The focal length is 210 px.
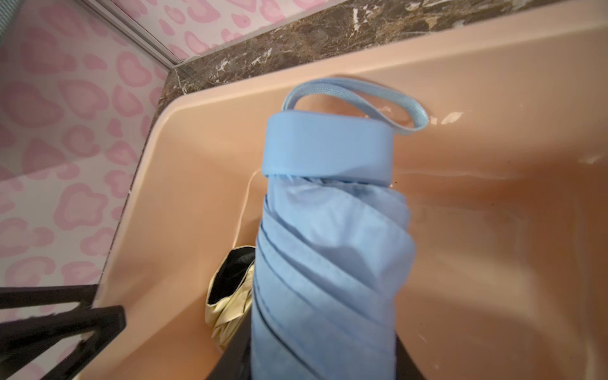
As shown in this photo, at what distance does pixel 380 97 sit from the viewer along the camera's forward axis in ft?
0.354

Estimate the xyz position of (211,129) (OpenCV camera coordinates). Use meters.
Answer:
(-0.077, -0.049, 0.183)

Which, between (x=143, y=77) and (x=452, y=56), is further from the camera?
(x=143, y=77)

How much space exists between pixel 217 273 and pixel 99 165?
47.2 cm

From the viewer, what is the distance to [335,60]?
0.105 metres

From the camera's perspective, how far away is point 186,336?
0.183 m

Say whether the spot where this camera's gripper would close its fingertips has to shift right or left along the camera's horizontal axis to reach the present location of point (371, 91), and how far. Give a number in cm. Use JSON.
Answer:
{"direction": "right", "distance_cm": 2.9}

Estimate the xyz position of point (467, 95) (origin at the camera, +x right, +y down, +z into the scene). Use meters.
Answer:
(0.075, -0.040, 0.096)

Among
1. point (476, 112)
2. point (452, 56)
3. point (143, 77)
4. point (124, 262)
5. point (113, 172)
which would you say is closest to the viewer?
point (452, 56)

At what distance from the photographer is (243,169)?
22.8 centimetres

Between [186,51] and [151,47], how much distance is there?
79mm

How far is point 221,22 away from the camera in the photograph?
42.9 cm

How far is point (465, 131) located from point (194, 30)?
555mm

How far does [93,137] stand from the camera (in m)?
0.452

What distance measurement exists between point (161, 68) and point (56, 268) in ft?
1.546

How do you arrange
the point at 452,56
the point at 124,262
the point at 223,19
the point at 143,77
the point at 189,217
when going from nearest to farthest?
1. the point at 452,56
2. the point at 124,262
3. the point at 189,217
4. the point at 223,19
5. the point at 143,77

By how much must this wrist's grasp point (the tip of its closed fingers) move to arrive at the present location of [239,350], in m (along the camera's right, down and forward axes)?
(-0.025, -0.003, -0.027)

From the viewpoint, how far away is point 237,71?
0.402m

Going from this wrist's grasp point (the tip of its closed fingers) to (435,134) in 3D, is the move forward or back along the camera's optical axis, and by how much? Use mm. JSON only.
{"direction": "forward", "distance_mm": 30}

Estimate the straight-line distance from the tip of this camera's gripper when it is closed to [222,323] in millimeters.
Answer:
114

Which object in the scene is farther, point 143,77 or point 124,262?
point 143,77

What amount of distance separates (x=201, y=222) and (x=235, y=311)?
3.13 inches

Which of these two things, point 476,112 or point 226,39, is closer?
point 476,112

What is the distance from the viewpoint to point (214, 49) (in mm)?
461

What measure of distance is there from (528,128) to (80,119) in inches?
26.12

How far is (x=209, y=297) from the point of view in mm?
179

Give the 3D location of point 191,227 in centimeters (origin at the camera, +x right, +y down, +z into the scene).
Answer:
(-9.8, 3.0, 18.9)
